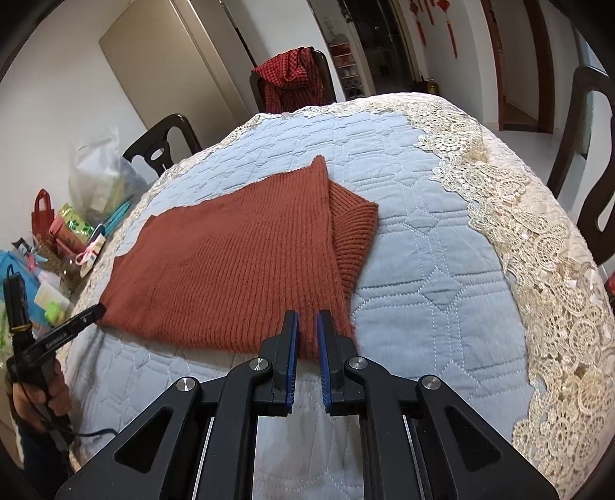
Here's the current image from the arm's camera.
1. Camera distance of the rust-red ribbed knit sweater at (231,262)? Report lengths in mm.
185 mm or so.
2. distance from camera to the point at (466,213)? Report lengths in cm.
Approximately 15.2 cm.
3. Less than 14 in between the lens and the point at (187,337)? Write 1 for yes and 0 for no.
1
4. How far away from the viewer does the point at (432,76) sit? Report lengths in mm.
I'd estimate 2009 mm.
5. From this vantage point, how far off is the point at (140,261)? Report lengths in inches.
Depth: 10.0 in.
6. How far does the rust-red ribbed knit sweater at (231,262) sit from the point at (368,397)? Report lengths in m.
0.152 m
